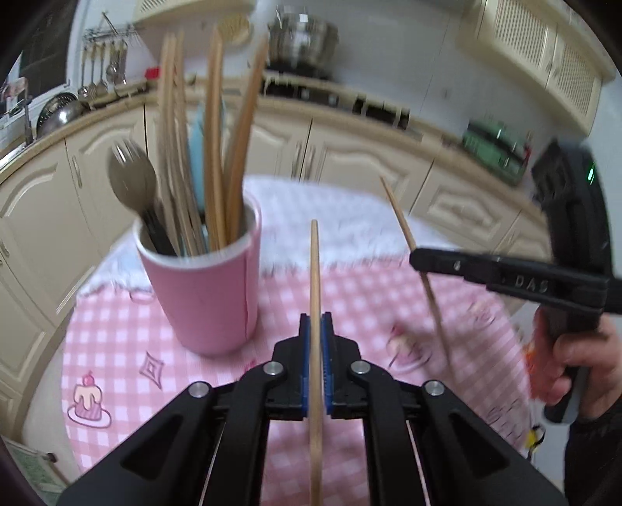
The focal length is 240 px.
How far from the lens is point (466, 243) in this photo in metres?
0.779

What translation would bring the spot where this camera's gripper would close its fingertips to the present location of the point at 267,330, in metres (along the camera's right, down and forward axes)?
(-0.040, 0.027, 0.073)

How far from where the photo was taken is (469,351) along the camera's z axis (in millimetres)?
221

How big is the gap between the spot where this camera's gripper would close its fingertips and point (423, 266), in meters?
0.092

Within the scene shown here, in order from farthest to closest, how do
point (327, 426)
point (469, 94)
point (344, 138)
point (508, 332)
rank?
point (469, 94) > point (344, 138) > point (508, 332) > point (327, 426)

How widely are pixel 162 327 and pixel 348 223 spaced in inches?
10.64

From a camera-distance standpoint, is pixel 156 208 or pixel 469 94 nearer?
pixel 156 208

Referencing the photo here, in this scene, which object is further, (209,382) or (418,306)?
(418,306)

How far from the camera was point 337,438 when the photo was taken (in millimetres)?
144

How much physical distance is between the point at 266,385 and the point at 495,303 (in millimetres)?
373

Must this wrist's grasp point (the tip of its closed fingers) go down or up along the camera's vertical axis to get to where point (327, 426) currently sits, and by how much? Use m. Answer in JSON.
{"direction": "down", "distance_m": 0.091}

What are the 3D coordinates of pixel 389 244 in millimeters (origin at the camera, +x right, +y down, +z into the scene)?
(106, -22, 324)

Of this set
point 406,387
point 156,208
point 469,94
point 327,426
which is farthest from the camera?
point 469,94

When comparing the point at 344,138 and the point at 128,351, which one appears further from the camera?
the point at 344,138

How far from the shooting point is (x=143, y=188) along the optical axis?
0.373 ft

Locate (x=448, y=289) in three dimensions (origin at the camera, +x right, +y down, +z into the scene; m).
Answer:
(0.185, 0.040, 0.289)

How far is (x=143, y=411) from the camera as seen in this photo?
0.121m

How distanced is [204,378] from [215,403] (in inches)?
4.61

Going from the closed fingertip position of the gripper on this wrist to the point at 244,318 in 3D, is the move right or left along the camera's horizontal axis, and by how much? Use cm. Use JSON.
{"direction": "left", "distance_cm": 4.9}

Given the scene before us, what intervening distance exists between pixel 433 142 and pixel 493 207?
0.315 m

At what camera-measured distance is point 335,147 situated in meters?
0.703

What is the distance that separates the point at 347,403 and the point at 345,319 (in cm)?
16.4

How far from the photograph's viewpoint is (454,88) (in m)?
0.815

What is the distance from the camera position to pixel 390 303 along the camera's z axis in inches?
10.01

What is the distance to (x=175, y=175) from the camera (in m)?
0.131

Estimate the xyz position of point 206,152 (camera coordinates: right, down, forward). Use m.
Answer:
(-0.071, -0.072, 0.136)

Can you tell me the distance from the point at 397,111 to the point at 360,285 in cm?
86.6
